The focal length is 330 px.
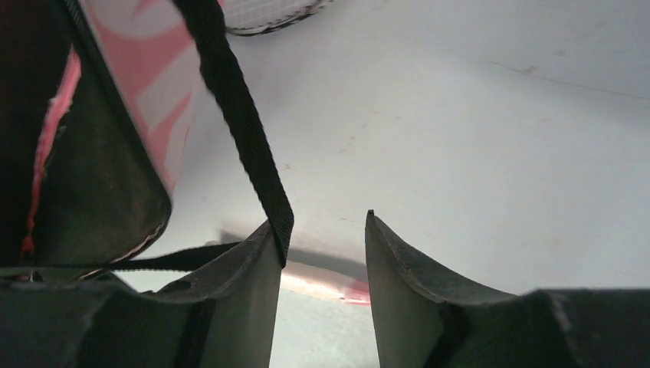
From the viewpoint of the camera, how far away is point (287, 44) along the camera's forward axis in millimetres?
310

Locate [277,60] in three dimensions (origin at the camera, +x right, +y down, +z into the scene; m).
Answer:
(-0.049, -0.119, 0.316)

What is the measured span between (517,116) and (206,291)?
9.77 inches

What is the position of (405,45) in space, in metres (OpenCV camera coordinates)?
(0.063, -0.113, 0.267)

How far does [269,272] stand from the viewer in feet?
0.343

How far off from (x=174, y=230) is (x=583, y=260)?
39.9cm

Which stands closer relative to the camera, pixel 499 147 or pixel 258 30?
pixel 499 147

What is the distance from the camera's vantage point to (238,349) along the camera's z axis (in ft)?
0.230

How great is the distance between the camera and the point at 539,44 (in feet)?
0.757

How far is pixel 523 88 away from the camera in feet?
0.778

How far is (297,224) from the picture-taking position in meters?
0.324

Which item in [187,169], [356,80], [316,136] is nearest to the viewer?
[356,80]

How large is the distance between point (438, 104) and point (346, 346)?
235 mm

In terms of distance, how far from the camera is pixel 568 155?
23.0 cm

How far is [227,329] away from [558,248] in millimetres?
257

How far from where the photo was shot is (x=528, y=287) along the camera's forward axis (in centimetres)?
24.8

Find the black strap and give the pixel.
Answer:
[238,123]

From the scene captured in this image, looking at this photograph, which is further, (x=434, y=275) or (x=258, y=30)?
(x=258, y=30)
